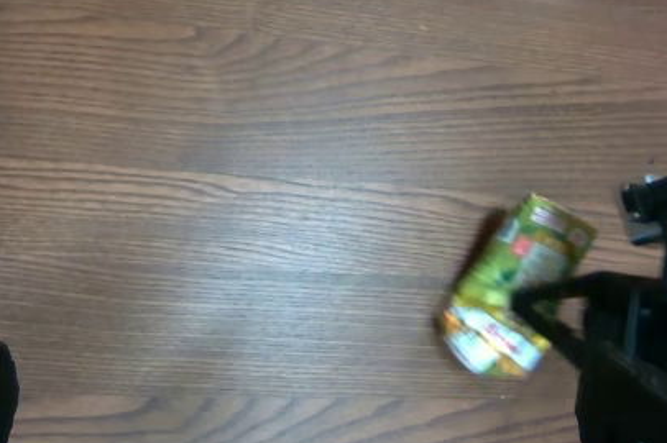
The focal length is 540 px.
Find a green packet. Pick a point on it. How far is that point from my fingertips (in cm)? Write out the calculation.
Where the fingertips would meet: pixel (282, 372), depth ≈ 9.5 cm
Green packet: pixel (539, 246), depth ≈ 39.7 cm
Forward = object depth - fingertip depth = 39.7 - 9.5 = 30.2 cm
Right of the fingertips ≈ 18.9 cm
Down from the fingertips ≈ 1.4 cm
Total distance = √(forward² + right² + down²) = √(30.2² + 18.9² + 1.4²) = 35.7 cm
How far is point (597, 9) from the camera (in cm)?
51.4
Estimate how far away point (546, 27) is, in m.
0.498
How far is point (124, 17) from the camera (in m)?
0.424
